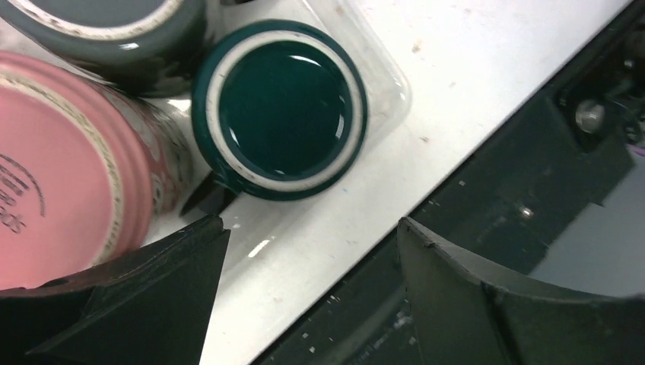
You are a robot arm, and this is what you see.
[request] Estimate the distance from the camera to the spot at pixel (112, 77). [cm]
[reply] About 15.0cm
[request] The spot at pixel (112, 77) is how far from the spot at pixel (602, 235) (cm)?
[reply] About 43.7cm
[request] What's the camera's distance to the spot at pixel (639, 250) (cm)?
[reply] About 35.0cm
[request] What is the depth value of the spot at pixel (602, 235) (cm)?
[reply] About 33.3cm
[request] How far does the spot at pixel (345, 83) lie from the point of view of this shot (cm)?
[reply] About 14.8cm
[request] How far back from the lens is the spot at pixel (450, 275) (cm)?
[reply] About 8.7cm
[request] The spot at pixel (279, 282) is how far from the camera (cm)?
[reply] About 24.7cm
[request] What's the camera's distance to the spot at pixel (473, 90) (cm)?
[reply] About 27.0cm
